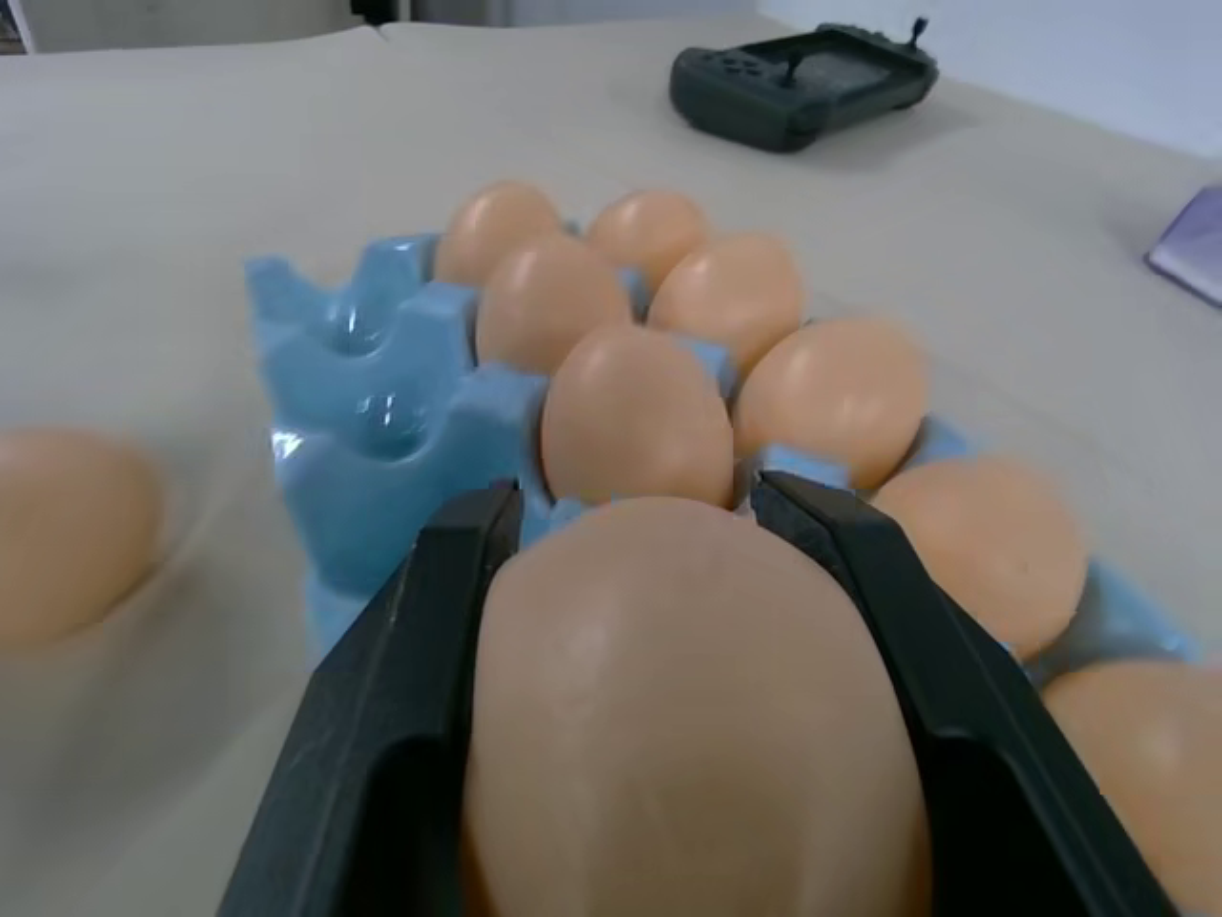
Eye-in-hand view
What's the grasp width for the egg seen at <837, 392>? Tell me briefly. 38 millimetres or so.
